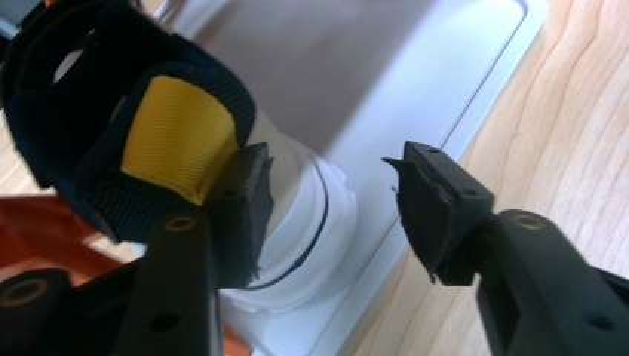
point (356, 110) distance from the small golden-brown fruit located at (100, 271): no small golden-brown fruit in view
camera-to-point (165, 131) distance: 8.8 centimetres
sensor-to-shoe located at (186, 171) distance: 9.0 centimetres
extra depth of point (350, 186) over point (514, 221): 9.4 centimetres
